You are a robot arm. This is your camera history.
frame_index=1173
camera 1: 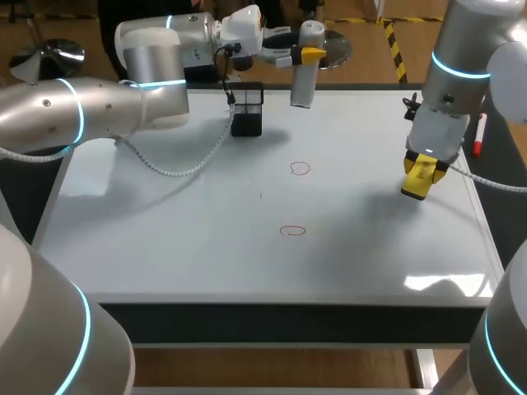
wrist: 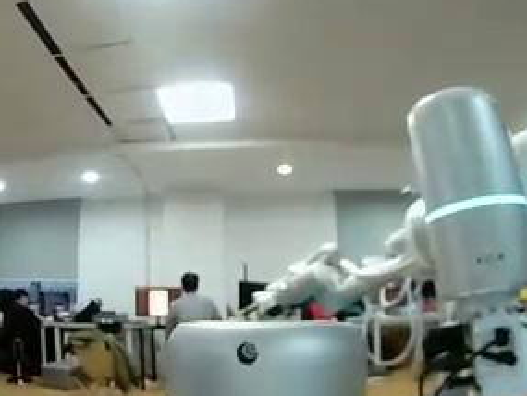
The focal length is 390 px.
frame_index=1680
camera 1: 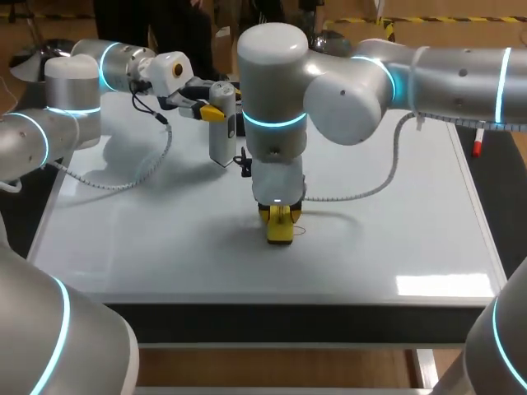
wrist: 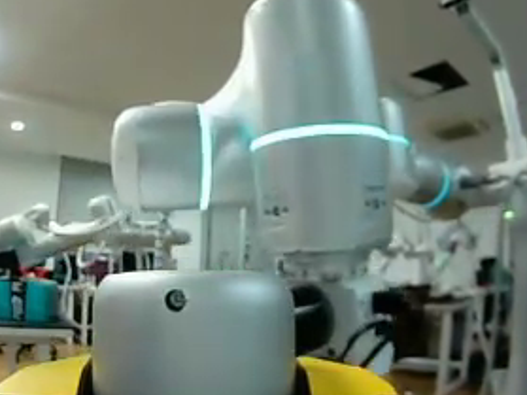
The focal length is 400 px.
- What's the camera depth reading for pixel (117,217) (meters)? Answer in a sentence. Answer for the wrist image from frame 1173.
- The camera's distance to pixel (117,217) comes out to 4.88 metres.
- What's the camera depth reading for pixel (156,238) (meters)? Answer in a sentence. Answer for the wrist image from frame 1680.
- From the lens, pixel (156,238) is about 2.08 metres away.
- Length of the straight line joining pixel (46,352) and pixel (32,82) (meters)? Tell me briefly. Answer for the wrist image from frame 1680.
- Straight-line distance, pixel (46,352) to pixel (32,82): 2.86 metres.
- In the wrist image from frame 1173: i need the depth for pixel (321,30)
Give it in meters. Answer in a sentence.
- Pixel (321,30) appears at a camera distance of 2.35 metres.
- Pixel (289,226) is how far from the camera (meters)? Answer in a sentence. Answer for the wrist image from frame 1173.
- The z-distance from the camera to pixel (289,226) is 4.91 metres.
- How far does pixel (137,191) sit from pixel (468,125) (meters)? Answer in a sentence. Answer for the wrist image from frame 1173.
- Going straight from pixel (468,125) to pixel (137,191) covers 4.98 metres.
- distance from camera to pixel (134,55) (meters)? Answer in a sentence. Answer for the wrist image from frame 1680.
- Pixel (134,55) has a depth from the camera of 2.93 metres.
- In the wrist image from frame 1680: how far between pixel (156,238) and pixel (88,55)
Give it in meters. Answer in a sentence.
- Measured point to point, pixel (156,238) and pixel (88,55) are 1.78 metres apart.
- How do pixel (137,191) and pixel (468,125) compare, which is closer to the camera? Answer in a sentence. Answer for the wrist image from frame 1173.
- In the comparison between pixel (137,191) and pixel (468,125), the closer to the camera is pixel (468,125).
